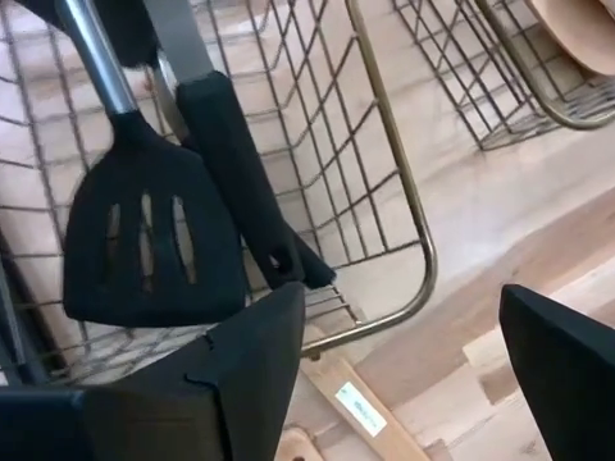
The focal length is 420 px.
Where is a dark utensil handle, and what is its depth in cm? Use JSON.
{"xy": [205, 95], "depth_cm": 18.9}
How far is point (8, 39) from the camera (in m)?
0.262
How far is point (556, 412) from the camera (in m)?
0.078
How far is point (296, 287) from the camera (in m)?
0.100
